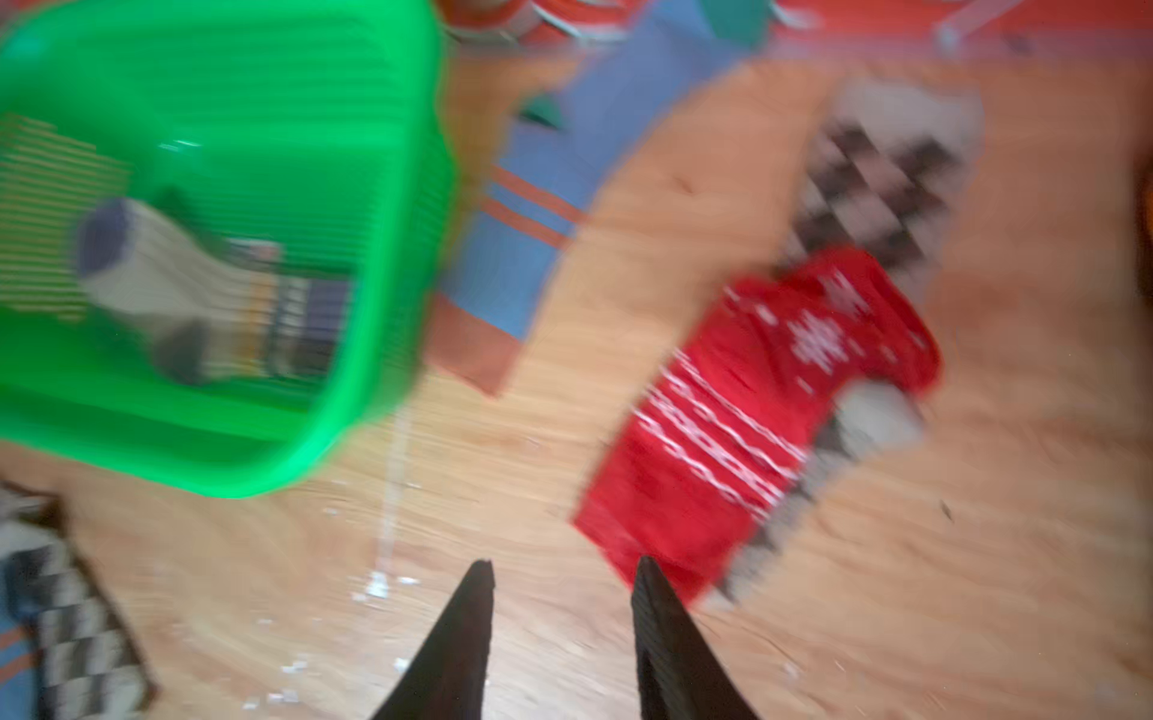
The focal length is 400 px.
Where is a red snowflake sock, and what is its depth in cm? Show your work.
Position in the image: (710, 451)
Endpoints: (599, 546), (889, 281)
Size in the image = √((889 − 599)² + (546 − 281)²) = 393 px
Real size ≈ 19.7 cm
Depth = focal length × real size / size in the image = 400 × 19.7 / 393 = 20.1 cm
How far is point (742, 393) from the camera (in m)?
0.210
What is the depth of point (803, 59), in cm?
26.1
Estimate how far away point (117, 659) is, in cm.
27.8
